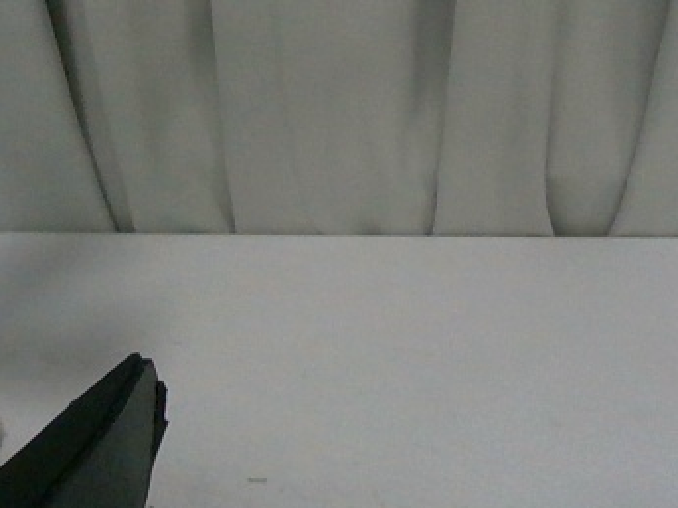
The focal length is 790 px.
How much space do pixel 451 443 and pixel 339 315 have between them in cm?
12.0

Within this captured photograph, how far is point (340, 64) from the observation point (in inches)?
18.32

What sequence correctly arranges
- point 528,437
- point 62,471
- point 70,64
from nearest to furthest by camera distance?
point 62,471 → point 528,437 → point 70,64

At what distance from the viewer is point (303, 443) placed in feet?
1.390

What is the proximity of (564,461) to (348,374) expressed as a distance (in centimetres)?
12.8

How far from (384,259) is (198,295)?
127 millimetres

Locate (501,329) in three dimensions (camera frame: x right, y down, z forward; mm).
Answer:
(101, 46, 489)

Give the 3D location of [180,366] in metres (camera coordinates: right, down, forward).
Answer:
(-0.092, 0.065, 0.473)

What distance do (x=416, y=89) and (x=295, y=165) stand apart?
0.314 ft

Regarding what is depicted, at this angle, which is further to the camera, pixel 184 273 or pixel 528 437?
pixel 184 273

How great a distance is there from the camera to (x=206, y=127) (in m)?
0.518

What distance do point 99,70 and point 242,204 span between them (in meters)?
0.130

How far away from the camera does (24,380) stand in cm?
47.0

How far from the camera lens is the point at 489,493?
394mm

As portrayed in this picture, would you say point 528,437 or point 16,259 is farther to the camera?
point 16,259

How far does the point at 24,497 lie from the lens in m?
0.077

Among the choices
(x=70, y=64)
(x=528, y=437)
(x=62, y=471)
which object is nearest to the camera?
(x=62, y=471)

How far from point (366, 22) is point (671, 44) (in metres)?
0.178

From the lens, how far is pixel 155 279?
539 mm

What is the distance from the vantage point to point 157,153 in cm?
53.1

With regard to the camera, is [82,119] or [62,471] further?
[82,119]

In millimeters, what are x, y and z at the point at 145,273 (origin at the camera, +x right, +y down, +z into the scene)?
(-131, 13, 545)

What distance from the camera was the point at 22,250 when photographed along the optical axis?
572 mm
